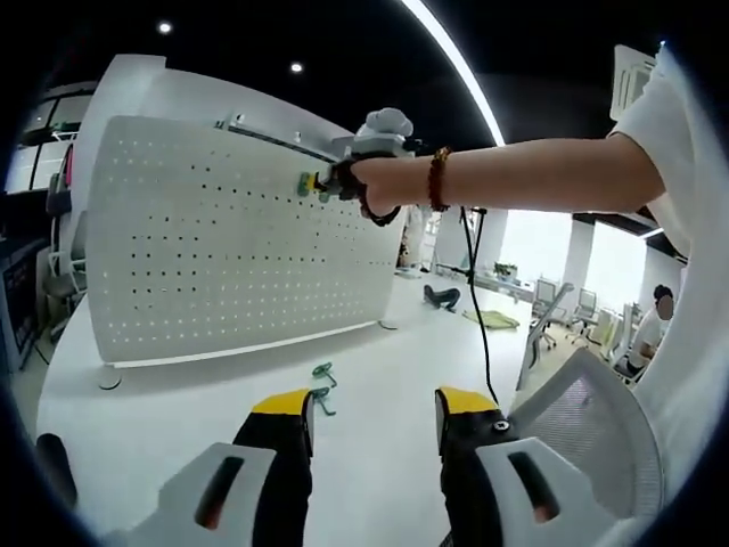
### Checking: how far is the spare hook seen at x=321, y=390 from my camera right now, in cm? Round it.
33

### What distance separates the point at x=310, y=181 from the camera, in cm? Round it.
35

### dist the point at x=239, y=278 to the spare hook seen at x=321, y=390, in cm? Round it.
22

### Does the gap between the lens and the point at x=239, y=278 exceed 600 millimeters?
no

